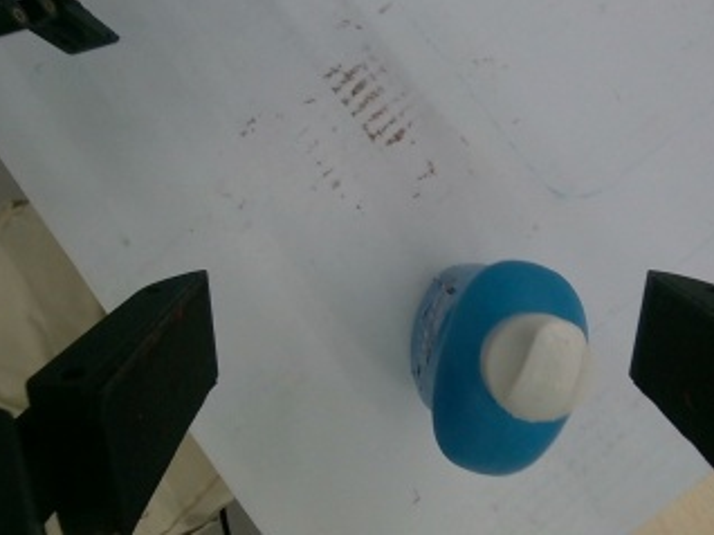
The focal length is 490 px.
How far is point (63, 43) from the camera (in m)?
0.227
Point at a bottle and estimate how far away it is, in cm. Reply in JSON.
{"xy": [501, 331], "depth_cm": 15.8}
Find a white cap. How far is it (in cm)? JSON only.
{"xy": [537, 358], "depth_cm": 14.9}
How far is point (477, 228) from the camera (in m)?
0.340
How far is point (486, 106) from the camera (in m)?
0.345
